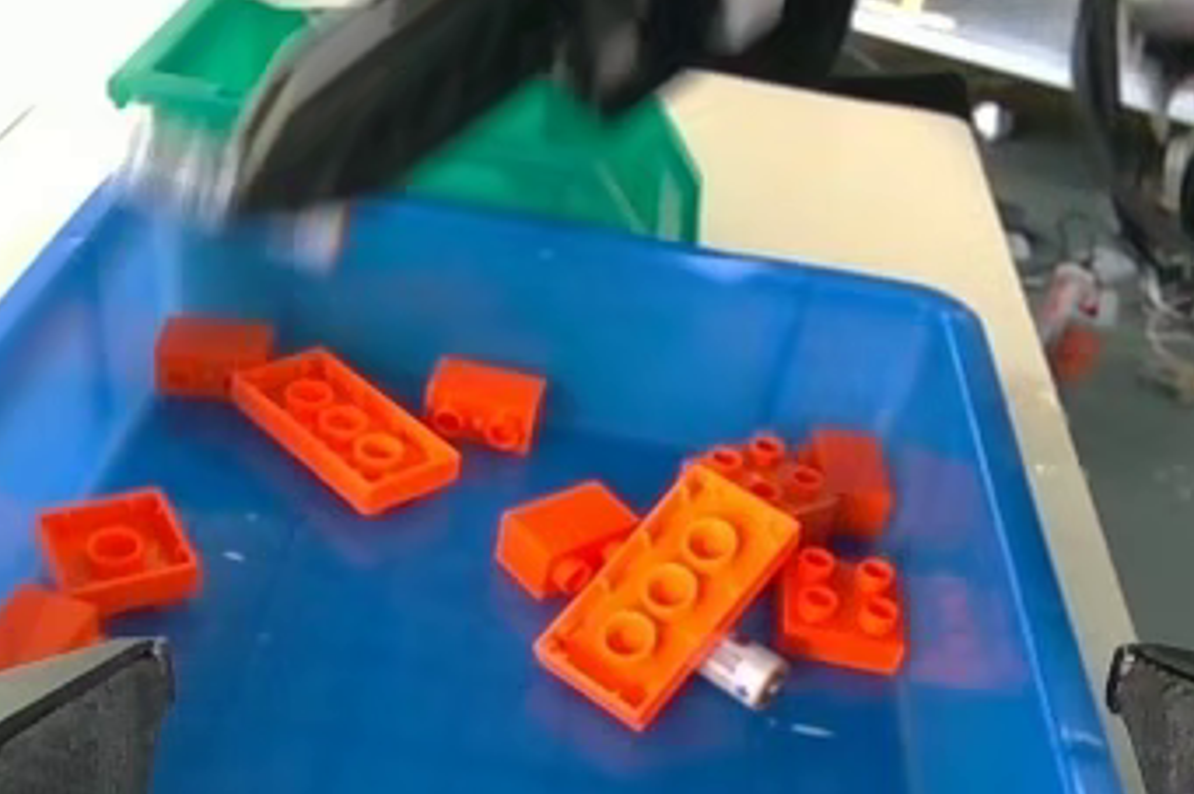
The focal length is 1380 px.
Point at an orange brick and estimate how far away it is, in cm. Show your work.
Pixel: (677, 585)
Endpoints: (619, 549), (720, 636)
Size in the image = √((720 - 619)² + (636 - 549)²) = 133 px
True size ≈ 3.1 cm
Distance = focal length × true size / size in the image = 1380 × 3.1 / 133 = 32.2 cm
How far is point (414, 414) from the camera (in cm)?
38.6
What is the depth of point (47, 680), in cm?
8.6
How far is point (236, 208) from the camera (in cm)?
27.2
